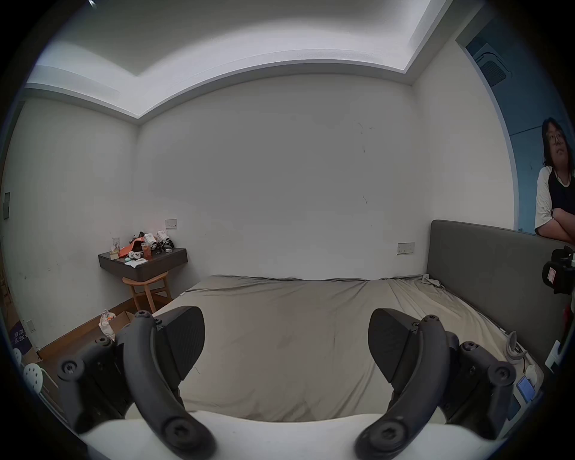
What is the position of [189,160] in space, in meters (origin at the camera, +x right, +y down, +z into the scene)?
(-0.926, -0.662, 1.356)

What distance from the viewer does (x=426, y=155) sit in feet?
3.518

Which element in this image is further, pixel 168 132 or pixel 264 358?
pixel 168 132

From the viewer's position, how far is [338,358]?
533 millimetres

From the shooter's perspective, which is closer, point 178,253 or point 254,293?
point 254,293

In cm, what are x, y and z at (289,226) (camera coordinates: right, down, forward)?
(1.5, -3.0, 131.5)

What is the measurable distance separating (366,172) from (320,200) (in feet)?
1.406

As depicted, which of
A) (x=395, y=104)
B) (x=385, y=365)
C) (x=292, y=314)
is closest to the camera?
(x=385, y=365)

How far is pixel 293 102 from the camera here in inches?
46.11

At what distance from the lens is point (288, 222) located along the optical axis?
51.68 inches

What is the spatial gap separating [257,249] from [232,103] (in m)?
1.361

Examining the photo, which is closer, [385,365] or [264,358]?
[385,365]

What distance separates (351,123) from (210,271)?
1.790 metres

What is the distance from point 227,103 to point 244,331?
1.787 m

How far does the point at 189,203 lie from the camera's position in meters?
1.409

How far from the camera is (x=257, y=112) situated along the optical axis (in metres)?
1.221

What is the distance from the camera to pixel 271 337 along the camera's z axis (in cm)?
68.8

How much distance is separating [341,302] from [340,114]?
4.614 ft

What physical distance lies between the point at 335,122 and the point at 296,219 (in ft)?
2.809

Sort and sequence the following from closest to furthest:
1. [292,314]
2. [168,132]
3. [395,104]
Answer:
[292,314], [395,104], [168,132]

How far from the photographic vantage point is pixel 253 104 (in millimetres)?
1212

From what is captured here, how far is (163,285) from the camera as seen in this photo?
4.272 feet

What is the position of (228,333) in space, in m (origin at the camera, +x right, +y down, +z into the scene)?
(-0.286, 0.494, 0.694)
